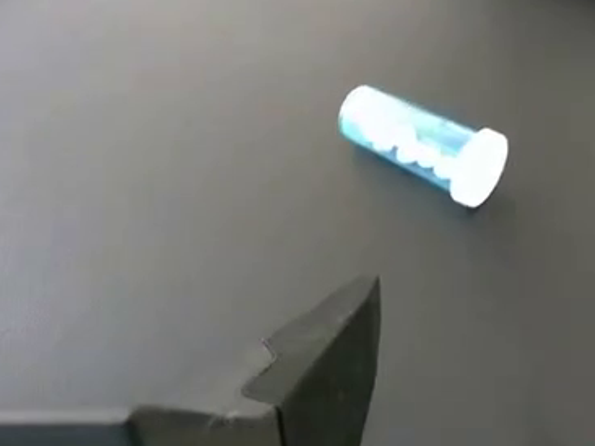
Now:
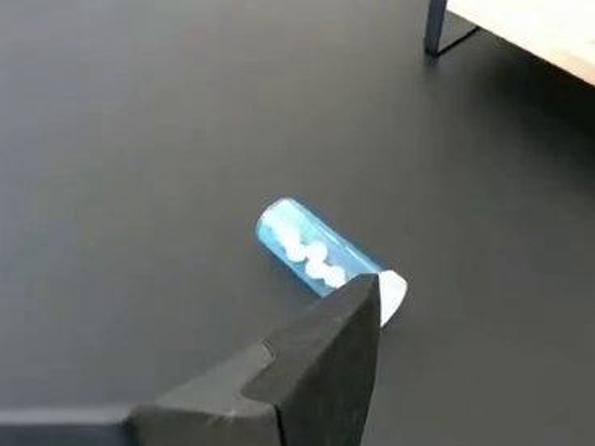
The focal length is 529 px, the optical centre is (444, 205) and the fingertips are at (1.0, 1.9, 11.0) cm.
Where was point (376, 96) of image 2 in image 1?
out of view
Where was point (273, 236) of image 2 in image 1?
[357, 131]
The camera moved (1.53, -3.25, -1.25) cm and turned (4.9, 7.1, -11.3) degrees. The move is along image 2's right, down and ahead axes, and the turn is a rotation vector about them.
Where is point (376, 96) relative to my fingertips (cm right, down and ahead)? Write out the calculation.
Same point in image 1: out of view, so can't triangulate
Depth ~ 30.3 cm
Right of the camera = (x - centre x) * depth / focal length = (376 - 444) * 30.3 / 529 = -3.9 cm
Down from the camera = (y - centre y) * depth / focal length = (96 - 205) * 30.3 / 529 = -6.2 cm
Offset = (right, down, depth) - fingertips = (-3.9, -6.2, 30.3) - (1.0, 1.9, 11.0) = (-4.9, -8.1, 19.3) cm
If I closed now, would that point be between the fingertips? no
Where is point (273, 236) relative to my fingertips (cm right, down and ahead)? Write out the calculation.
Same point in image 1: (357, 131)
Lens distortion: small
With the camera's turn undone = (357, 131) rotated by (-4.9, -7.1, 11.3) degrees = (302, 153)
Disparity in y = 153 - 236 = -83 px
Pixels from centre = 153 - 205 = -52 px
Depth = (focal length * move down - pixels from centre * move ahead) / disparity = (529 * (-3.25) - (-52) * (-1.25)) / (-83) = (-1719.25 - 65) / (-83) = -1784.25 / (-83) = 21.5 cm
Right of the camera = (x - centre x) * depth / focal length = (273 - 444) * 21.5 / 529 = -6.9 cm
Down from the camera = (y - centre y) * depth / focal length = (236 - 205) * 21.5 / 529 = 1.3 cm
Offset = (right, down, depth) - fingertips = (-6.9, 1.3, 21.5) - (1.0, 1.9, 11.0) = (-7.9, -0.6, 10.5) cm
If I closed now, would that point be between the fingertips? no
